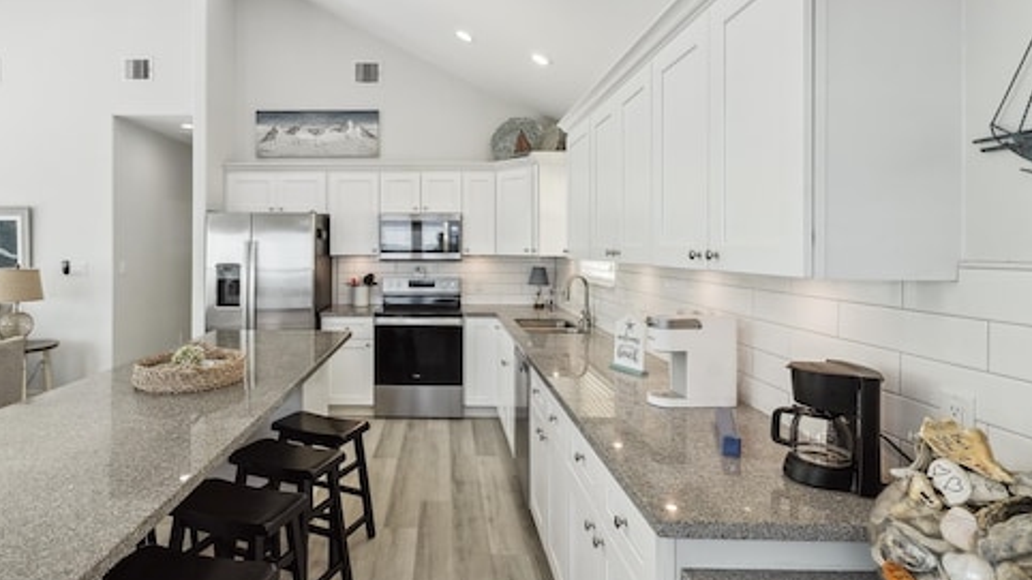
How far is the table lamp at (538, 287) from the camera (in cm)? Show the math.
Edge pixels: (535, 264), (544, 308)
Actual size ~ 38.8 cm
Size in pixels = sqrt((544 - 535)**2 + (308 - 264)**2) = 45 px
Focal length ~ 610 px
Distance from the camera = focal length * actual size / size in pixels = 610 * 38.8 / 45 = 526.0 cm
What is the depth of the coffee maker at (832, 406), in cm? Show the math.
Edge pixels: (826, 360), (826, 490)
Actual size ~ 29.6 cm
Size in pixels = 490 - 360 = 130 px
Distance from the camera = focal length * actual size / size in pixels = 610 * 29.6 / 130 = 138.9 cm
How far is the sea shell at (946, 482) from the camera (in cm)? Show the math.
Edge pixels: (935, 459), (966, 503)
Actual size ~ 8.6 cm
Size in pixels = sqrt((966 - 935)**2 + (503 - 459)**2) = 54 px
Distance from the camera = focal length * actual size / size in pixels = 610 * 8.6 / 54 = 97.1 cm
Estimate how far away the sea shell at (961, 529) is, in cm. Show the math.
Edge pixels: (959, 506), (959, 550)
Actual size ~ 6.8 cm
Size in pixels = 550 - 506 = 44 px
Distance from the camera = focal length * actual size / size in pixels = 610 * 6.8 / 44 = 94.3 cm
